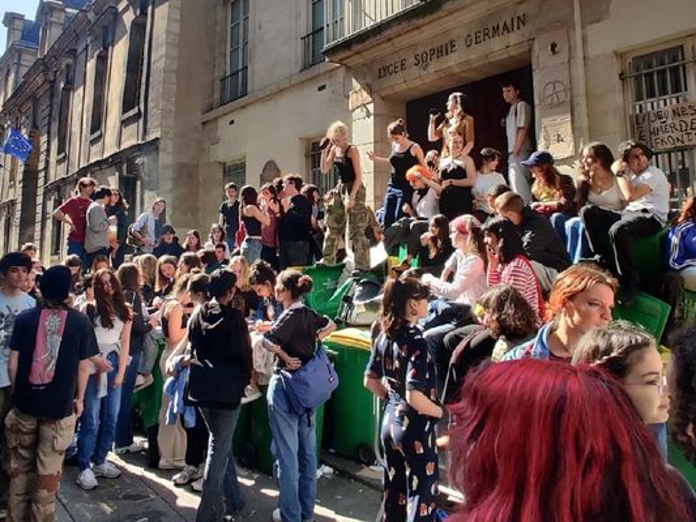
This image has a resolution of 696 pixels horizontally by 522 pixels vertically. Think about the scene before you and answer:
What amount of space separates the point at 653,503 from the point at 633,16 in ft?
24.9

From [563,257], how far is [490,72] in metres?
5.79

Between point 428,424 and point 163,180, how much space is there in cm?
1395

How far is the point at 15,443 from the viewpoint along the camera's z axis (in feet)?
11.8

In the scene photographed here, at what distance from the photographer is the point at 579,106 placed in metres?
7.39

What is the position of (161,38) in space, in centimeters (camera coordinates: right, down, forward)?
(-538, -642, 1596)

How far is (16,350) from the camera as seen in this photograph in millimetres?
3704

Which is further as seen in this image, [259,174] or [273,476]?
[259,174]

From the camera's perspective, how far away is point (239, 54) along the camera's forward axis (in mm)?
15338

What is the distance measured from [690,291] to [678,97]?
13.0 ft

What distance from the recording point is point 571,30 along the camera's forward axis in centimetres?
752

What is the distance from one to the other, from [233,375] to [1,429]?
218cm

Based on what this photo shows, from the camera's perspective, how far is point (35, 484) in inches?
142

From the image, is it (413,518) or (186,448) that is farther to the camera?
(186,448)

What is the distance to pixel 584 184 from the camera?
4.57 meters

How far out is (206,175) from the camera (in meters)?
15.8

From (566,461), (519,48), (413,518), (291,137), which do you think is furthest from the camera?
(291,137)

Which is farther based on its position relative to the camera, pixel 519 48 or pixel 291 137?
pixel 291 137

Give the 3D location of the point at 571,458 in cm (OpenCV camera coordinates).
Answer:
(43, 38, 104)

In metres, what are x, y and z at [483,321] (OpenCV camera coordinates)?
(0.94, 0.42, 3.77)

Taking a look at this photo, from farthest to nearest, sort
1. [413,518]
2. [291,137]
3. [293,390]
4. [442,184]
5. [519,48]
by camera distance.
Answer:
[291,137] → [519,48] → [442,184] → [293,390] → [413,518]

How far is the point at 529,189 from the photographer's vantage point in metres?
7.24

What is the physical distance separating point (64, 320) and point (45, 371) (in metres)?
0.35
